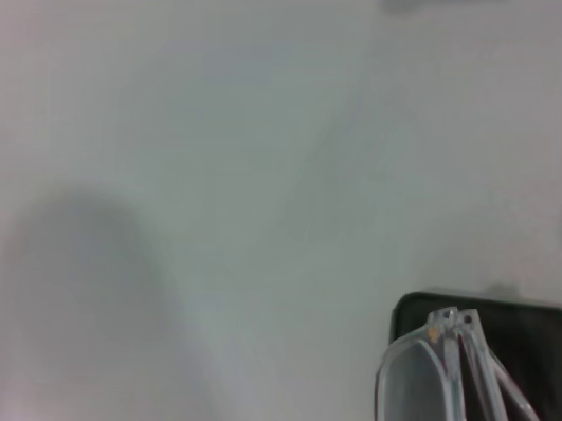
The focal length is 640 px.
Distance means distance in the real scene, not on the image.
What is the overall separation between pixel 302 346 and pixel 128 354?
0.078 metres

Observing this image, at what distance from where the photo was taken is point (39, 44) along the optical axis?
1.158 feet

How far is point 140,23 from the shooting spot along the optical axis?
0.343 m

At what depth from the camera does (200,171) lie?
0.306m

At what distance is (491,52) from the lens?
0.957 feet

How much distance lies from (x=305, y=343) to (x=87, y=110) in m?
0.166

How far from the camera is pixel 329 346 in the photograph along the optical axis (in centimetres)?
26.6

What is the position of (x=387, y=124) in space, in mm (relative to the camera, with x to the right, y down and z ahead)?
(48, -39, 292)

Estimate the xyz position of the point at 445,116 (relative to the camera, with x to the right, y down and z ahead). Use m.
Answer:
(0.073, -0.042, 0.287)

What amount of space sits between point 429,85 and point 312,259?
9.6 cm

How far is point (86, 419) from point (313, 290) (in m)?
0.114

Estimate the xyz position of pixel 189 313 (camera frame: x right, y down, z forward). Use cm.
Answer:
(-4.0, 4.6, 28.3)

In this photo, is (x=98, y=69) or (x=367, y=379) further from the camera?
(x=98, y=69)

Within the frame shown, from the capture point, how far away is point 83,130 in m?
0.328

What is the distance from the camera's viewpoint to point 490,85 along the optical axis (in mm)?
287

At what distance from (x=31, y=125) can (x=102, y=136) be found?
42mm

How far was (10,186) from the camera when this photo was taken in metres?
0.326

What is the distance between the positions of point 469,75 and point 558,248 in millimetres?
86

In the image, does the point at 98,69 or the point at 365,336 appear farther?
the point at 98,69

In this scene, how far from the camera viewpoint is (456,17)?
30.1cm
